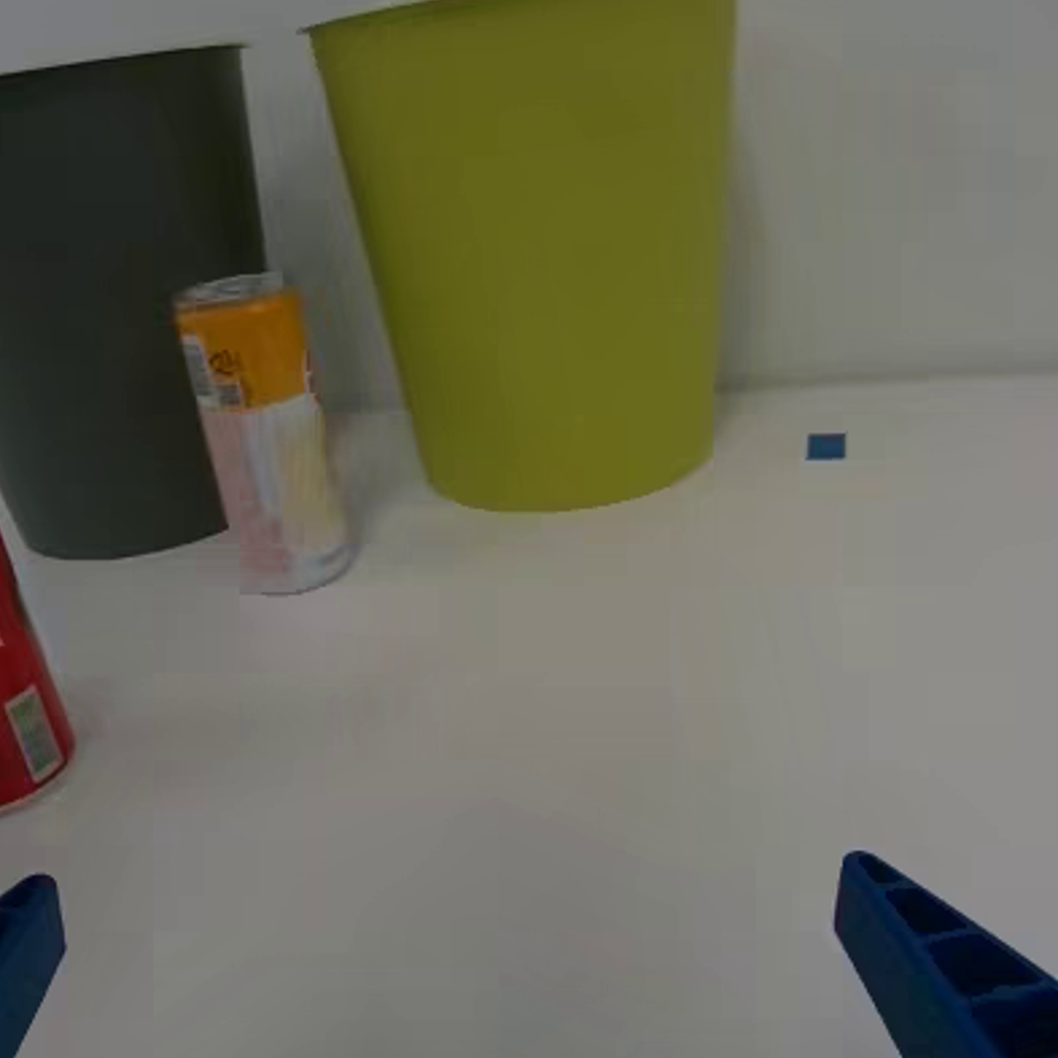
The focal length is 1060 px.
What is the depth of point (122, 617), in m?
0.479
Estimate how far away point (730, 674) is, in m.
0.368
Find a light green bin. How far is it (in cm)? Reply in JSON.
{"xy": [542, 224], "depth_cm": 44.4}
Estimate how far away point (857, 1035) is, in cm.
23.4
